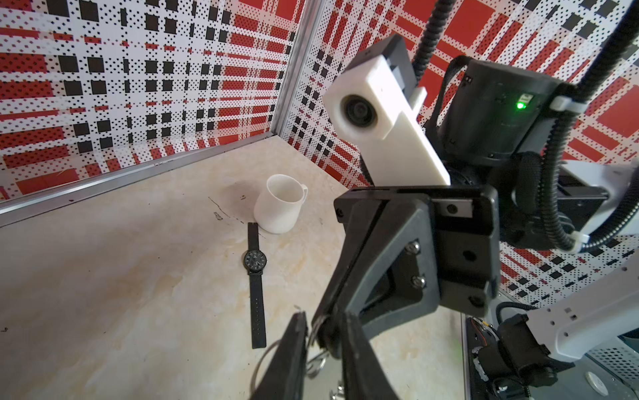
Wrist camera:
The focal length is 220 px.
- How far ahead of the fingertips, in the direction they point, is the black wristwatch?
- About 258 millimetres.
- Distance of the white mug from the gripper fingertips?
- Estimated at 344 millimetres.
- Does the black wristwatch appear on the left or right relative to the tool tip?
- I'd say left.
